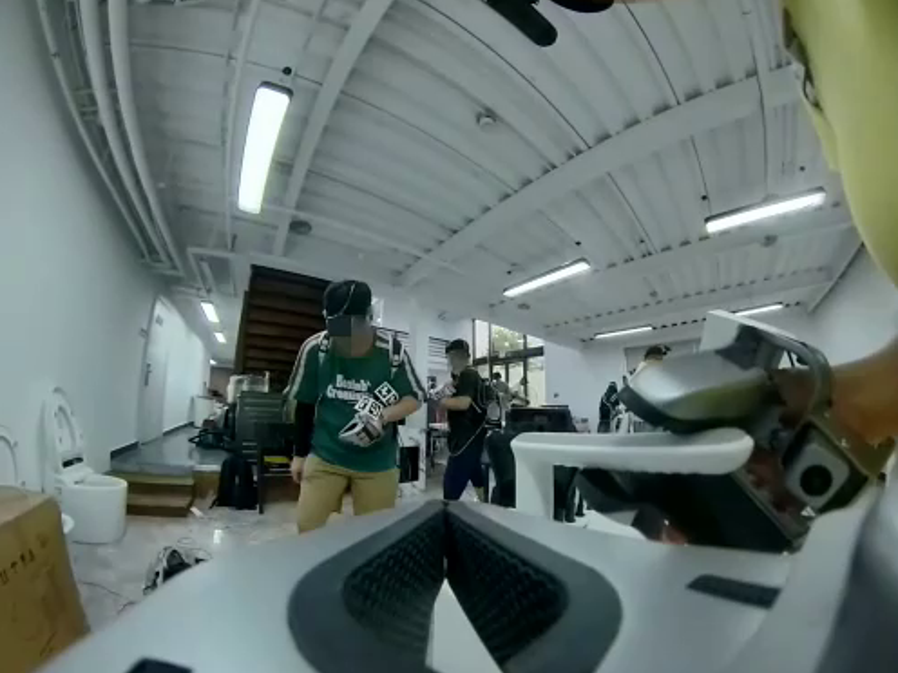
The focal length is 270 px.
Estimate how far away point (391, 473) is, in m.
1.212
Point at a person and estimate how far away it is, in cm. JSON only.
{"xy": [344, 406], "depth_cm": 111.3}
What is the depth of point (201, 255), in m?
2.413
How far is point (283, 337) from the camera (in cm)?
384.1
